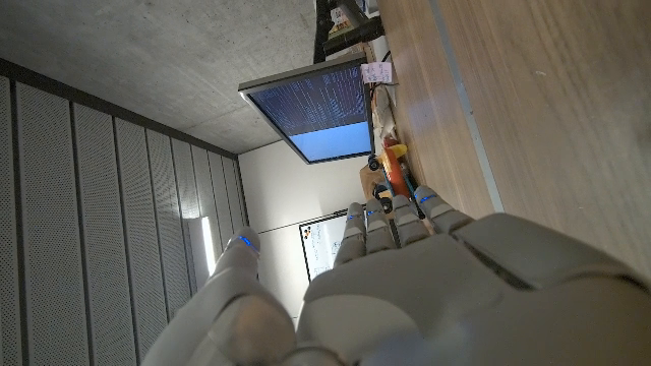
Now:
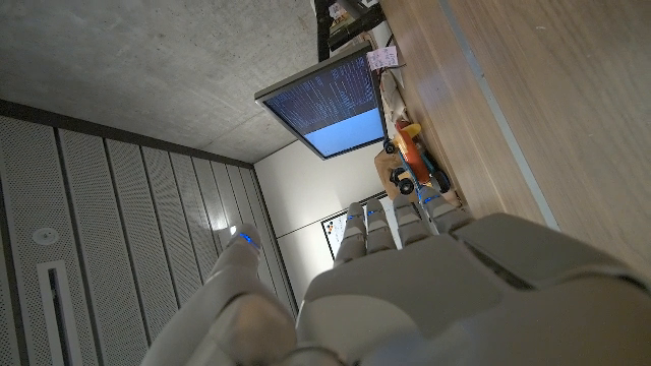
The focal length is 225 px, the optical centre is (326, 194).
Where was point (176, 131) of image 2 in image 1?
[156, 108]
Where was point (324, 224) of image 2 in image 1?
[302, 228]
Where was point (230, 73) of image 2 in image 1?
[222, 58]
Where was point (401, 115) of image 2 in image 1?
[390, 133]
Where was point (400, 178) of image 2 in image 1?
[380, 196]
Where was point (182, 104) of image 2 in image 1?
[166, 80]
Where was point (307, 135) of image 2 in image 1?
[293, 137]
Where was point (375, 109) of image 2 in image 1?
[365, 122]
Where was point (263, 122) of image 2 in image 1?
[253, 114]
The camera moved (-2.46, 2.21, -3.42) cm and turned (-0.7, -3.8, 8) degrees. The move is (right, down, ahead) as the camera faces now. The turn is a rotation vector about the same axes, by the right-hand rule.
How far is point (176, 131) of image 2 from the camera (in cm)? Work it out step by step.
In image 1: (156, 108)
Lens distortion: small, but non-square pixels can throw off triangulation
Depth by eye ≈ 165.2 cm
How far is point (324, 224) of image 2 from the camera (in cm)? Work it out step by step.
In image 1: (302, 228)
Lens distortion: small
Corrected for the turn = (302, 228) rotated by (0.7, 3.8, -8) degrees = (322, 227)
Disparity in y = 227 - 224 = 3 px, too small to triangulate
Depth by eye ≈ 219.8 cm
